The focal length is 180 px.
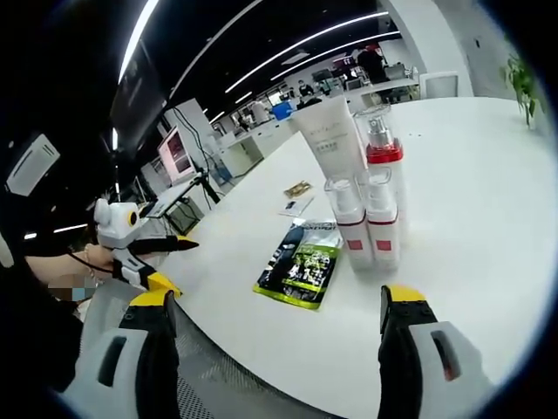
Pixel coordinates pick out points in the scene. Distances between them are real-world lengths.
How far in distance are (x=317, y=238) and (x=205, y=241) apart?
0.343 m

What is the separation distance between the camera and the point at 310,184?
454mm

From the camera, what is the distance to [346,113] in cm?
14.8

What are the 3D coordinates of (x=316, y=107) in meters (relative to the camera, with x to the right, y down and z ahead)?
(0.038, -0.100, 0.158)

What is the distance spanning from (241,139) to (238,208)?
3.053 meters

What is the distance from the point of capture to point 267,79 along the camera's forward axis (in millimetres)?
4461

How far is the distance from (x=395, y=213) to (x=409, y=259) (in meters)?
0.089

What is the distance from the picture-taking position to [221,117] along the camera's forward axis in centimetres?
503.1

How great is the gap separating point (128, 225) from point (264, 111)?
472.9 centimetres

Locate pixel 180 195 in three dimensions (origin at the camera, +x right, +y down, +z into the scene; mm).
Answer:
(-378, -55, 657)

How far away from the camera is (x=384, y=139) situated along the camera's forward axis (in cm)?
13.9

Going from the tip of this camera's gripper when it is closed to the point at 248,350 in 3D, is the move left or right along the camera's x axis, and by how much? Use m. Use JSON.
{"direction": "left", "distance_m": 0.046}

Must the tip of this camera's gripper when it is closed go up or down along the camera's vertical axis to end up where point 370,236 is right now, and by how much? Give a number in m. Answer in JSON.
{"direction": "up", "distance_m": 0.030}

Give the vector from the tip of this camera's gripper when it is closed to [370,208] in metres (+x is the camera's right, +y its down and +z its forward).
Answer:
(0.069, -0.057, 0.017)

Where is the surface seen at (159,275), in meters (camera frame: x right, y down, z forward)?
(-0.159, 0.088, 0.201)

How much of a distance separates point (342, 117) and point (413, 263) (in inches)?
7.12

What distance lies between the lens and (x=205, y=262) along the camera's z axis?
1.316ft

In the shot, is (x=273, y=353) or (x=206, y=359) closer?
(x=273, y=353)

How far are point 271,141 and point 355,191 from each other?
2.926 metres

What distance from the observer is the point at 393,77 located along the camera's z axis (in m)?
2.239

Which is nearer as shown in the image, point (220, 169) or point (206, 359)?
point (206, 359)

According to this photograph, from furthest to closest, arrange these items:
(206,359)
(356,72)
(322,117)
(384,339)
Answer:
(356,72) > (206,359) > (322,117) > (384,339)

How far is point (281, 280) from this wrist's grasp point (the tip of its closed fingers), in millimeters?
133

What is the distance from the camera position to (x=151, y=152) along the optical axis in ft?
12.777

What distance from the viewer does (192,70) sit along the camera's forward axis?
2.752 m

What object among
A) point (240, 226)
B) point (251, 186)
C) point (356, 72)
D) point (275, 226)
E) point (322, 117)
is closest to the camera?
point (322, 117)
